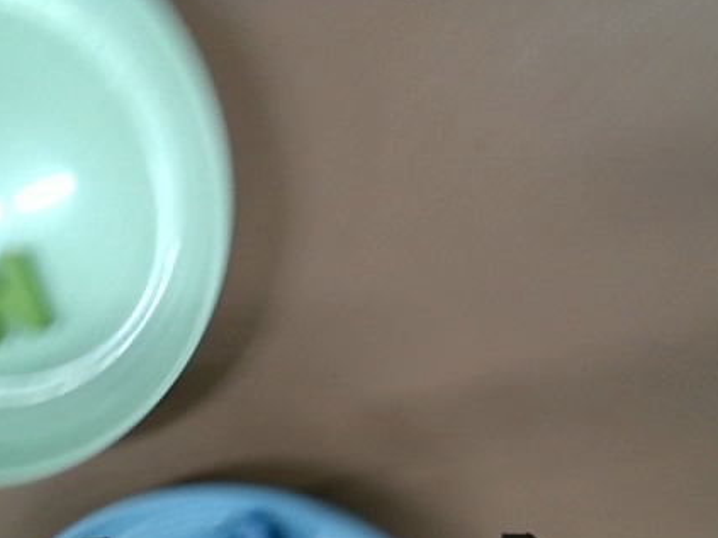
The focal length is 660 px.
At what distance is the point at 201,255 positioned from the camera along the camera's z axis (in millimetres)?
229

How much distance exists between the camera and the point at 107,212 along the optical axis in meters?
0.234

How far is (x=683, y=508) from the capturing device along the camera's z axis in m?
0.243

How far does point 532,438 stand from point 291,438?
9.1cm

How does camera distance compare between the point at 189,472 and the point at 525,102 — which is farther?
the point at 189,472

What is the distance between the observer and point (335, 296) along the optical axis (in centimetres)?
23.9

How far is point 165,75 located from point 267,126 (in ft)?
0.123

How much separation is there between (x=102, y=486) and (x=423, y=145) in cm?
17.9

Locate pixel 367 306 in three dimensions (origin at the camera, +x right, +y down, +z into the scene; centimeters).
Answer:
(0.3, 1.4, 23.9)

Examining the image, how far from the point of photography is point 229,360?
0.244 meters

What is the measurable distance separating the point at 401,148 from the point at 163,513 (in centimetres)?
16.0

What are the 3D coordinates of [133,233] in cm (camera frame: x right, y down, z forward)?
(-8.0, -1.3, 23.4)

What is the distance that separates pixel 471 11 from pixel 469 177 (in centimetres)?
5.5

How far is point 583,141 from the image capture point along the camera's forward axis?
0.229 m

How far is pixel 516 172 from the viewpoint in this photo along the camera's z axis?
231mm

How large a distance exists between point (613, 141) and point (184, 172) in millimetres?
148

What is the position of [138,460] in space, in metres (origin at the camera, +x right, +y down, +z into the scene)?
(-0.086, 0.075, 0.250)

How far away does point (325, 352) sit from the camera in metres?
0.242

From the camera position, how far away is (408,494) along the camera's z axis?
24.7 centimetres
